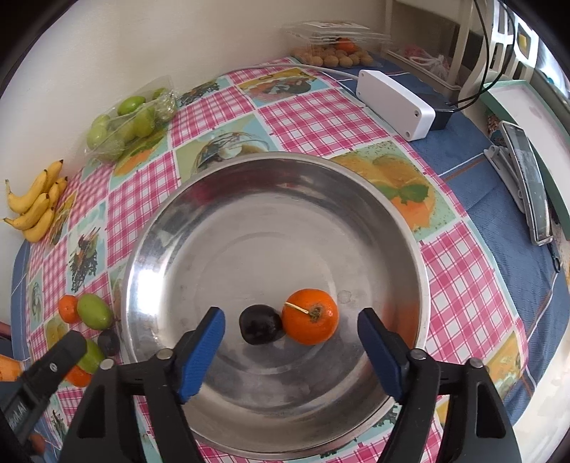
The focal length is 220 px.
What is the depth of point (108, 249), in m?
0.202
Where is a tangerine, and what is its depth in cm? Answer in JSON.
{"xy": [310, 317], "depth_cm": 12.5}
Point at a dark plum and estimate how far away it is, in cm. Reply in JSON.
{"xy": [258, 324], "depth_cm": 13.6}
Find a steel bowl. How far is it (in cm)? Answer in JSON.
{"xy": [267, 221], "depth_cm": 18.5}
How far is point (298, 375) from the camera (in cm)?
14.2
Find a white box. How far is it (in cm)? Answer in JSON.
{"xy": [395, 103], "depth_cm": 19.0}
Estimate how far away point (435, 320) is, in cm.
14.0
